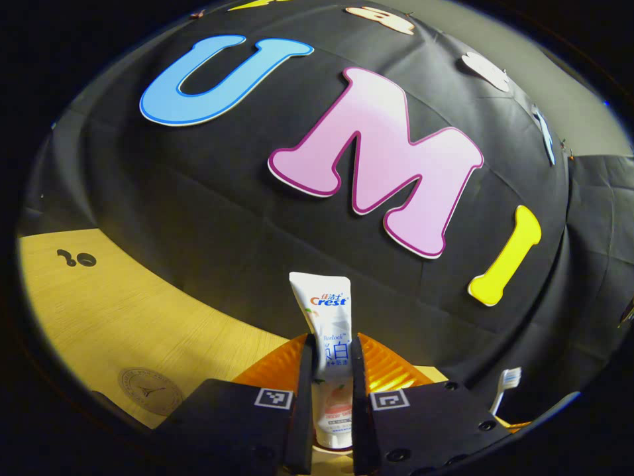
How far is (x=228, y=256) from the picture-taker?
35.8 cm

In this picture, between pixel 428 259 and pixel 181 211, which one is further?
pixel 428 259

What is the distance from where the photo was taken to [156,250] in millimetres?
357

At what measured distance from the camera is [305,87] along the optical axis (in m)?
0.281

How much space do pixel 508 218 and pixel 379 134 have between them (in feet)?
1.281

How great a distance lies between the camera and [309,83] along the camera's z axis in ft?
0.919

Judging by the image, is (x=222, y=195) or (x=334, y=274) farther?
(x=334, y=274)

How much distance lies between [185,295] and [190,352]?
187mm

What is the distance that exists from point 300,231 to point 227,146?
20.2 centimetres

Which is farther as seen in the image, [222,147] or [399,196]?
[399,196]

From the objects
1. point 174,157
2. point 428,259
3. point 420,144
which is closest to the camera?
point 174,157

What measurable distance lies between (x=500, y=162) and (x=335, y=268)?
492 mm

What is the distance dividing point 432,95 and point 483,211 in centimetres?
31.3

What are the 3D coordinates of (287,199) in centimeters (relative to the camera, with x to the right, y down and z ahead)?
(-4.7, -6.8, 32.2)

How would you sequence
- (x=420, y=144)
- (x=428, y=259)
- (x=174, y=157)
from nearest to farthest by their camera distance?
1. (x=174, y=157)
2. (x=420, y=144)
3. (x=428, y=259)

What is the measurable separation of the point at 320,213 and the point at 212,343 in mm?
330

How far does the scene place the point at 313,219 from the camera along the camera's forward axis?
334 mm

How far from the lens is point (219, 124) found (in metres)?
0.280

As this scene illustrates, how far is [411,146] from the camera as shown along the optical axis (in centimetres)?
31.7

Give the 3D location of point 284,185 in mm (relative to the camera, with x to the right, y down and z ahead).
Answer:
(-51, -91, 315)

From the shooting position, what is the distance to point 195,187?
0.308m

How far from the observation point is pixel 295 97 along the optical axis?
284 mm

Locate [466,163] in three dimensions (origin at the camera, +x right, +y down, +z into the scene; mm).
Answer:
(305, -179, 333)
